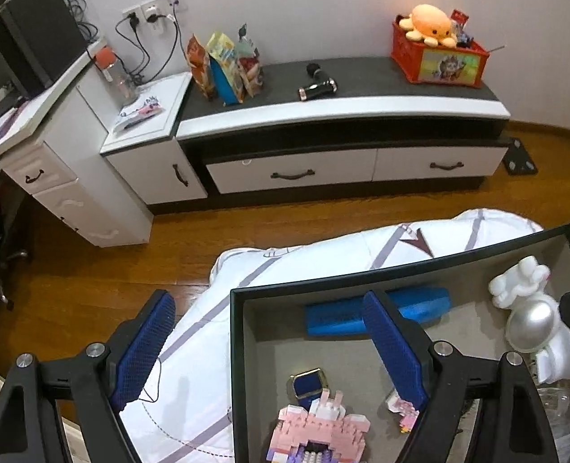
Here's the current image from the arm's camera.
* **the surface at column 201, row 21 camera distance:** 74.2cm
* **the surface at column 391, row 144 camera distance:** 82.9cm
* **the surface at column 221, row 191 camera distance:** 104.4cm
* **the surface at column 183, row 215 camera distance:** 114.2cm
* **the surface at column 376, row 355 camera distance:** 17.1cm
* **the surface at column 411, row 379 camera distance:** 6.9cm
